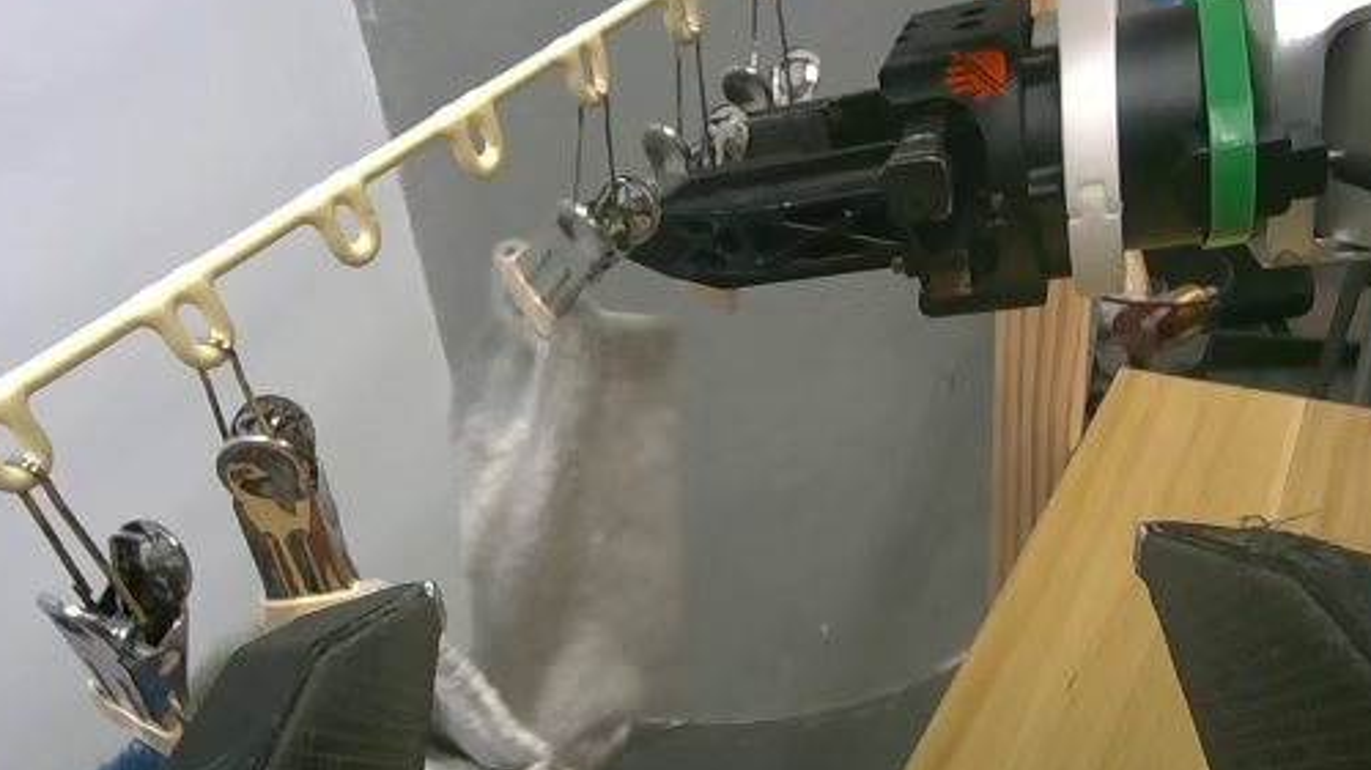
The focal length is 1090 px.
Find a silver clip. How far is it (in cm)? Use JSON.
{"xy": [267, 464], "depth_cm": 18.6}
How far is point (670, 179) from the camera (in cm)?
24.9
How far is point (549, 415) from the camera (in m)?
0.285
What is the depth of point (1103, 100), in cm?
21.5
